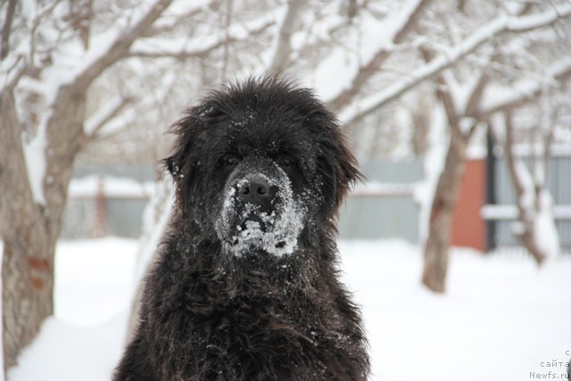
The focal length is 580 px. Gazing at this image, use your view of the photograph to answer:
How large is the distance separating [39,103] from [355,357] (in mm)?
10170

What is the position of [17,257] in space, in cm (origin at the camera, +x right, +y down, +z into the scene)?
(-235, 59, 509)

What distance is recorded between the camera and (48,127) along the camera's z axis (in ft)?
18.4

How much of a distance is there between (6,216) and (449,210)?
7.28 m

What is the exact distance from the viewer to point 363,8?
6176 millimetres

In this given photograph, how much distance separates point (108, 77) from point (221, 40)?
4.33m

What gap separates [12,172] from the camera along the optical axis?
5.02m

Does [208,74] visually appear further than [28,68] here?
Yes

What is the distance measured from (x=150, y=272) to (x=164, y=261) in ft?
0.74

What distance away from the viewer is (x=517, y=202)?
40.6 ft

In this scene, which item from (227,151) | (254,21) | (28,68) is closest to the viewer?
(227,151)

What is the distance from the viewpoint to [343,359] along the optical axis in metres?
3.08

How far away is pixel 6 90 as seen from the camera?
4559 millimetres

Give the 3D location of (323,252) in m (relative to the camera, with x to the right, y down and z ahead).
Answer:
(0.22, 0.36, 3.37)

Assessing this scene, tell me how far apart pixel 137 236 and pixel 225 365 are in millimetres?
19129

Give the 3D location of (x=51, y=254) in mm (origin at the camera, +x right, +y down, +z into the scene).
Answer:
(-2176, 597, 5391)

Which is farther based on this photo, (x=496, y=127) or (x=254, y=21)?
(x=496, y=127)

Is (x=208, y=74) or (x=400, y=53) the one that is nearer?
(x=208, y=74)

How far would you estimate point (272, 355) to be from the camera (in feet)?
9.48

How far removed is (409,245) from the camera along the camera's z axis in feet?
61.3

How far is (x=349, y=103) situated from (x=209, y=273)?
3.35 metres

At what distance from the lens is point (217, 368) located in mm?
2852

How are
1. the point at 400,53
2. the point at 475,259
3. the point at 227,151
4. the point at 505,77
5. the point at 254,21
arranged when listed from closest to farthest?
the point at 227,151 < the point at 254,21 < the point at 505,77 < the point at 400,53 < the point at 475,259
